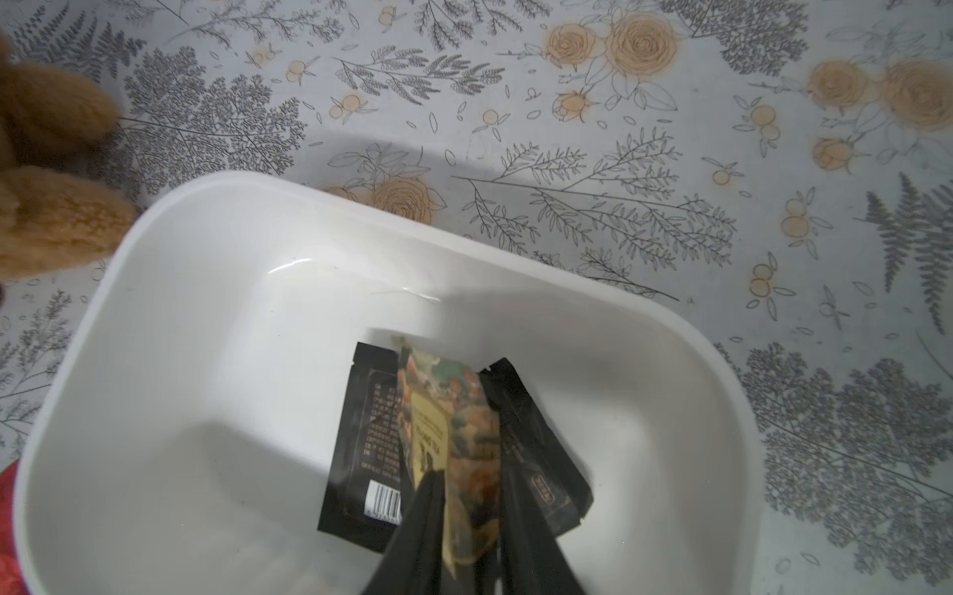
* **sideways offset of the white storage box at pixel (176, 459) from fingertips:** left by 14.6 cm
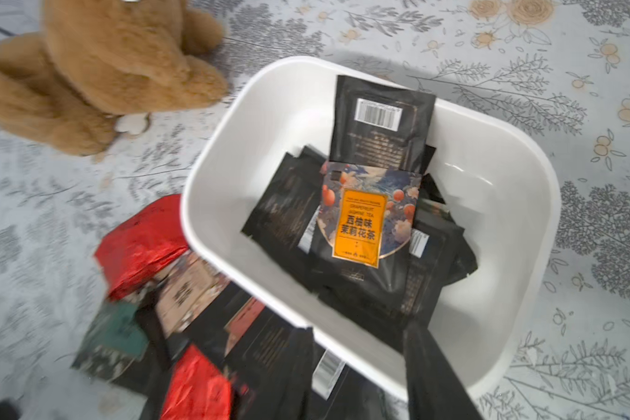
* **sideways offset of the white storage box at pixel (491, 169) from fingertips:** right by 9.9 cm
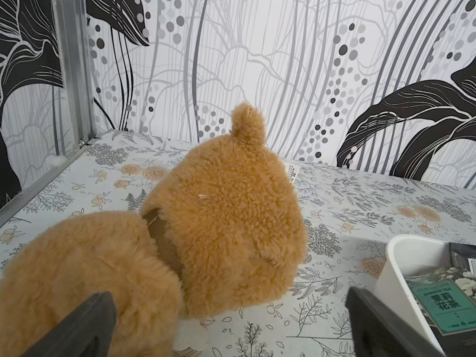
* **sideways offset of the storage box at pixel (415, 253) from fingertips:** right by 20.7 cm
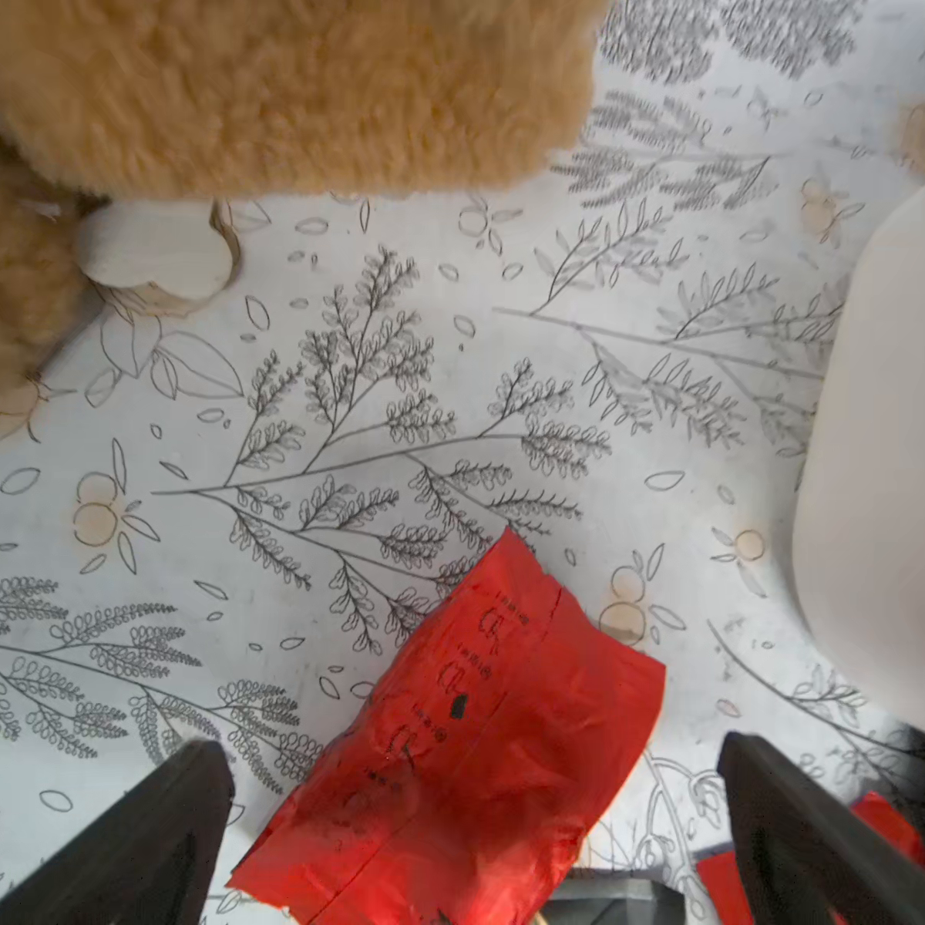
* **sideways offset of the shiny red sachet at pixel (436, 820) from fingertips:** left by 0.5 cm
